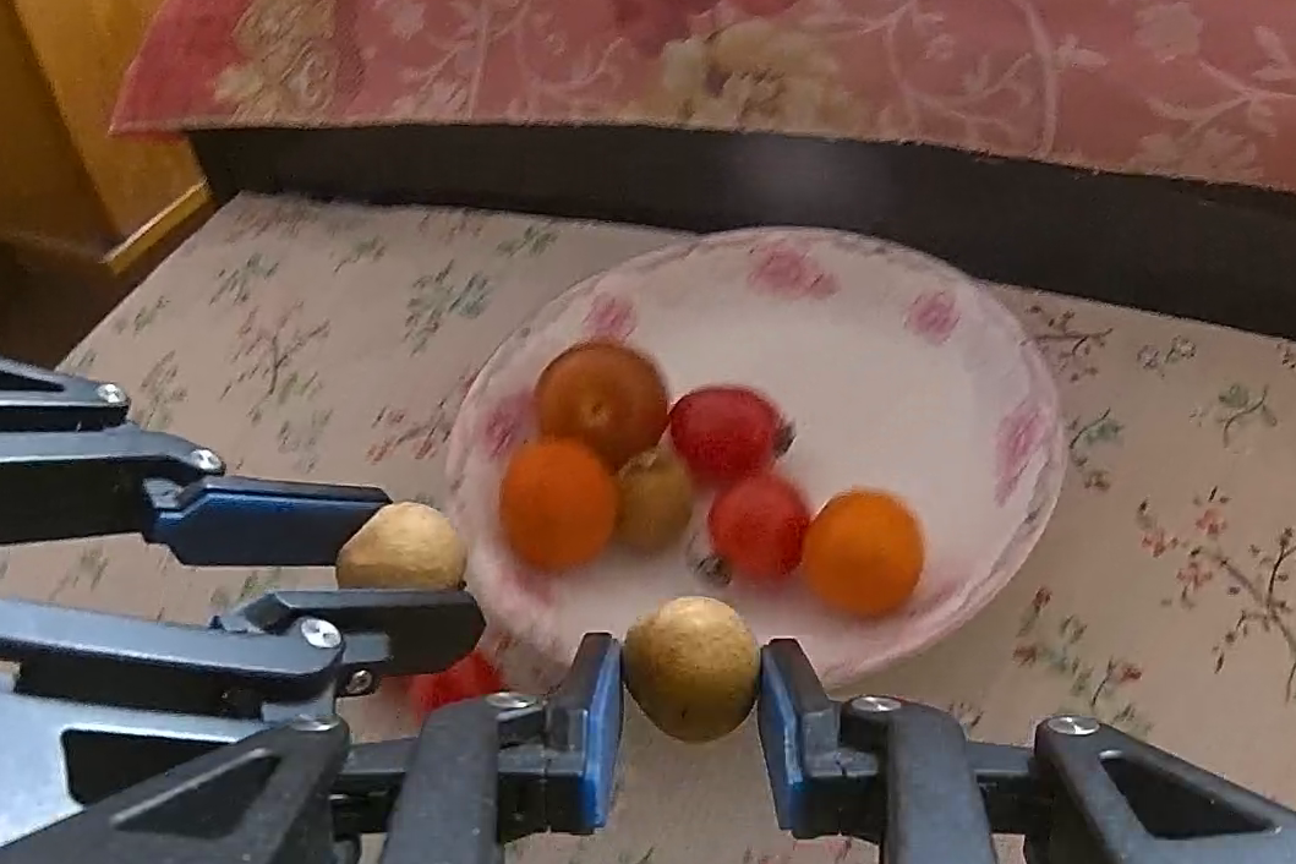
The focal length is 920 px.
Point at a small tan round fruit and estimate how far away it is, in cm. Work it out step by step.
Pixel: (692, 655)
Opposite edges: (655, 611), (735, 727)
Size in the image = √((735 − 655)² + (727 − 611)²) = 141 px
Actual size ≈ 2.2 cm
Depth = focal length × actual size ÷ size in the image = 920 × 2.2 ÷ 141 = 14.4 cm
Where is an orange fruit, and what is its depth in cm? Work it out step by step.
Pixel: (862, 545)
Opposite edges: (844, 613), (884, 492)
Size in the image = √((884 − 844)² + (613 − 492)²) = 127 px
Actual size ≈ 3.2 cm
Depth = focal length × actual size ÷ size in the image = 920 × 3.2 ÷ 127 = 23.2 cm
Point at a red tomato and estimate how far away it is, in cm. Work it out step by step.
Pixel: (760, 523)
Opposite edges: (727, 489), (797, 565)
Size in the image = √((797 − 727)² + (565 − 489)²) = 103 px
Actual size ≈ 2.8 cm
Depth = focal length × actual size ÷ size in the image = 920 × 2.8 ÷ 103 = 25.0 cm
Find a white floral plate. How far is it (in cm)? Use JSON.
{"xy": [903, 378], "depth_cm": 29.1}
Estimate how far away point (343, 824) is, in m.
0.084
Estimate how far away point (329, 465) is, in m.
0.321
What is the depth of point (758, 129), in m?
0.334
